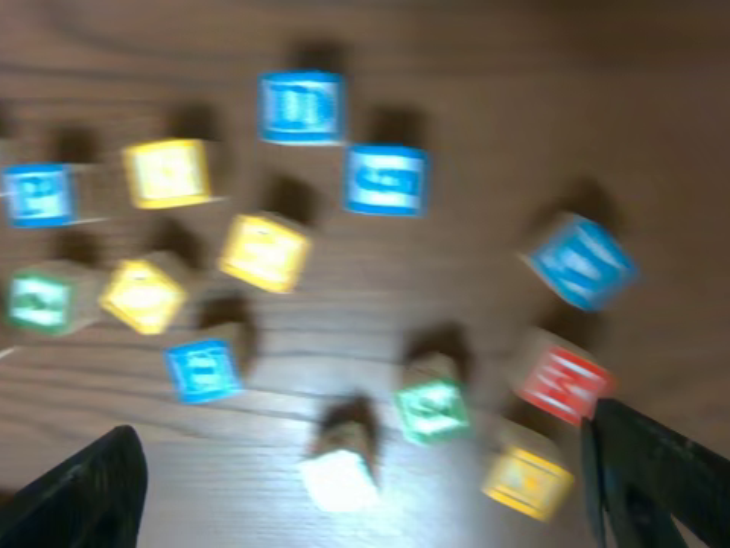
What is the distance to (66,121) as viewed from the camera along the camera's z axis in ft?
0.85

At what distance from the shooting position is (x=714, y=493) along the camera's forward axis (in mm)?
63

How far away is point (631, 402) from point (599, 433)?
203mm

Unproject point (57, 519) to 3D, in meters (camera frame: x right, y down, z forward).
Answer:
(-0.044, 0.035, 0.068)

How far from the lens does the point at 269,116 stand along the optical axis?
0.728ft

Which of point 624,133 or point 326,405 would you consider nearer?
point 624,133

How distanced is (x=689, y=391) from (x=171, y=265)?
0.28 metres

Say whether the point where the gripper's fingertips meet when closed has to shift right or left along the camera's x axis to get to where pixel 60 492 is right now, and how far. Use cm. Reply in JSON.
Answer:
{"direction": "left", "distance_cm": 4.1}

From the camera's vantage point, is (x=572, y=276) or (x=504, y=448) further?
(x=504, y=448)

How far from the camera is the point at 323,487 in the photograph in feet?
0.84

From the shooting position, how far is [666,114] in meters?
0.23

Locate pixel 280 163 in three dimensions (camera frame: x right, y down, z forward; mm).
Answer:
(-44, -57, 255)

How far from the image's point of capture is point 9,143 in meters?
0.27

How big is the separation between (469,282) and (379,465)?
11.7cm

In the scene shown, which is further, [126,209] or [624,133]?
[126,209]

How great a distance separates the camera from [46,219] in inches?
9.45

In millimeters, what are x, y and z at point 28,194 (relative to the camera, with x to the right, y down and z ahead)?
(-167, -40, 238)

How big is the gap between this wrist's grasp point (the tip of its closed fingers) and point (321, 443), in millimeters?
184

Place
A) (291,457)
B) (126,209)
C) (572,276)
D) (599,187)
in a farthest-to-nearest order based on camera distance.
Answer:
(291,457)
(126,209)
(599,187)
(572,276)

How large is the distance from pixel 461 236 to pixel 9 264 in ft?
0.85

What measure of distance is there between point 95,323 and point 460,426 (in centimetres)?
21.2

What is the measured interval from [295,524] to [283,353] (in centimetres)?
10.9

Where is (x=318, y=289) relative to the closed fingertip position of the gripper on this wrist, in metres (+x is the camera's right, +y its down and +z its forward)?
(-0.022, -0.026, 0.172)

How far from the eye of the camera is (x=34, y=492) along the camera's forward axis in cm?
6.8

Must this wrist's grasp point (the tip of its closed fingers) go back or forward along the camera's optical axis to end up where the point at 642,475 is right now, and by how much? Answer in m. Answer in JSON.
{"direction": "back", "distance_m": 0.017}

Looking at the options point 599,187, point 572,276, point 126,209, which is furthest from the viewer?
point 126,209

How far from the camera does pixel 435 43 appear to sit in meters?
0.24
